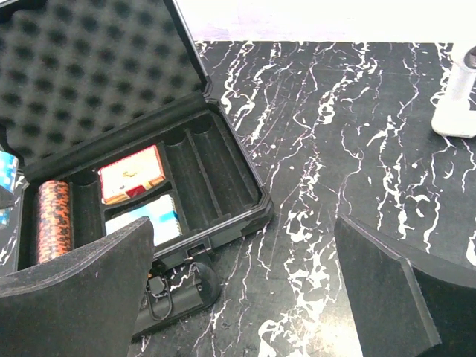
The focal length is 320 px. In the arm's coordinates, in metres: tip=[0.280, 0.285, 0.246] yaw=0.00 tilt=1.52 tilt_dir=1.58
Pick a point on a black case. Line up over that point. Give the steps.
Black case: at (186, 126)
Where the gripper would land: (298, 332)
Error right in the image ≈ -0.136 m
Error up in the image ≈ 0.290 m
Image right, in the arm's axes = (cos(yaw), sin(yaw)) = (cos(0.00), sin(0.00)) = (1.000, 0.000)
Image up, in the arm's axes = (-sin(yaw), cos(yaw)) = (0.000, 1.000)
Move = error right × image right + error up × image up = -0.136 × (1.000, 0.000) + 0.290 × (0.000, 1.000) = (-0.136, 0.290) m
Target = tip + move = (0.280, 0.285) + (-0.136, 0.290) = (0.144, 0.575) m
Length of the move = √((-0.136)² + 0.290²) = 0.320 m
Lined up to begin with (within 0.02 m)? 0.320 ≥ 0.02, so no
